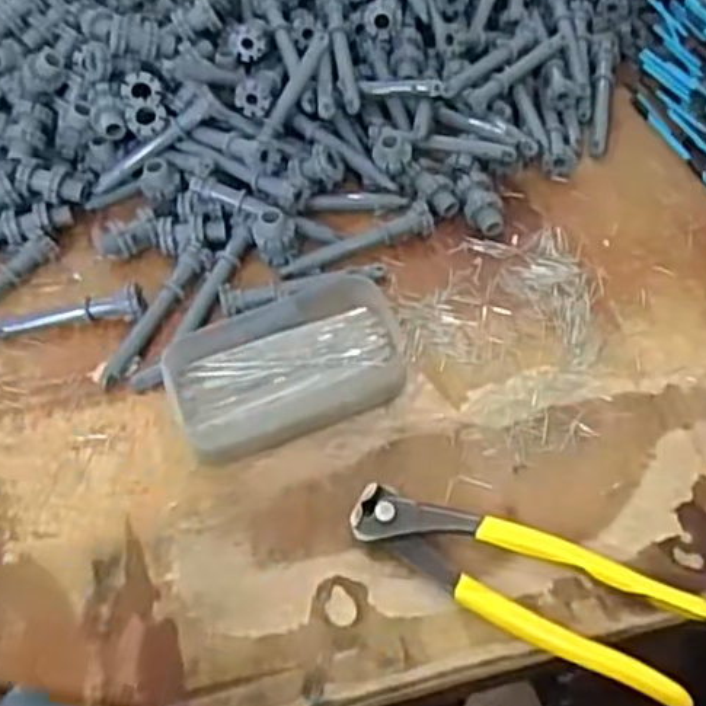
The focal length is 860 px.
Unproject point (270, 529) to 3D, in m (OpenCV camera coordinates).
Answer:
(-0.039, 0.085, 0.436)

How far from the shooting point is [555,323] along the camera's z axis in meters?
0.481

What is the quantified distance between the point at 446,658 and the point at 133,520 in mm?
165

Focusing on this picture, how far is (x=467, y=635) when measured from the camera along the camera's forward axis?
15.75 inches

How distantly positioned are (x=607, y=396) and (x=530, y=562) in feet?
0.331

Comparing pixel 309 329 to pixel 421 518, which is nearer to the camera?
pixel 421 518

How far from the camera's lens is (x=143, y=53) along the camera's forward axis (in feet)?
1.755

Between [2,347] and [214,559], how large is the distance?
183 millimetres

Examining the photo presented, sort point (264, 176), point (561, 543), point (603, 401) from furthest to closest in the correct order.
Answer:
point (264, 176), point (603, 401), point (561, 543)

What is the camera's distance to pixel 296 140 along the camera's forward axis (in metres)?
0.546

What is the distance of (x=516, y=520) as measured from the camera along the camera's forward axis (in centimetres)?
41.5

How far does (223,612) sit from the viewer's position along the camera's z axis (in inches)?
16.41

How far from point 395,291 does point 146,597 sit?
0.205 m

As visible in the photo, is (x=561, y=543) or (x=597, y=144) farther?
(x=597, y=144)

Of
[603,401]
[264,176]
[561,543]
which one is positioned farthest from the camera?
[264,176]

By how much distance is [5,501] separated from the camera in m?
0.458

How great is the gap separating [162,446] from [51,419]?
0.065m

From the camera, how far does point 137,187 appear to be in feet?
1.762

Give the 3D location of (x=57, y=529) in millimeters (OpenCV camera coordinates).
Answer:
(-143, 85, 447)

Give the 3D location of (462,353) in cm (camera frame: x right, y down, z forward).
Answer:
(6.1, 0.0, 47.5)

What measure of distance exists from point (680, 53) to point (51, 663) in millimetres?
520

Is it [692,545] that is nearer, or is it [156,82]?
[692,545]

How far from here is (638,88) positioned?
1.870ft
